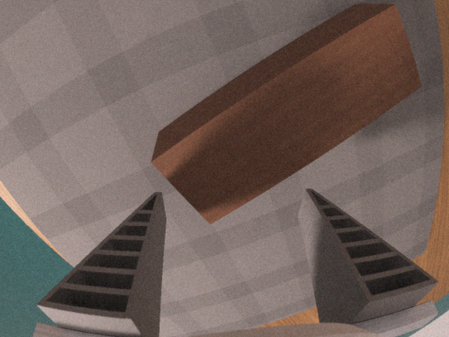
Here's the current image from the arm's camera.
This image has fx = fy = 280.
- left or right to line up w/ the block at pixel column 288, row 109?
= right
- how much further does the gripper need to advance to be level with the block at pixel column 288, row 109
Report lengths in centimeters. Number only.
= 0.7
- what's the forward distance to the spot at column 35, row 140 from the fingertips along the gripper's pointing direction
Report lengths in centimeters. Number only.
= 2.7
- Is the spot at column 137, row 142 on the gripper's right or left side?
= left
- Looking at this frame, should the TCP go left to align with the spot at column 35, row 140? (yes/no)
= Yes.
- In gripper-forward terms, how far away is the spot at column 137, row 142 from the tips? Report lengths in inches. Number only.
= 1.2
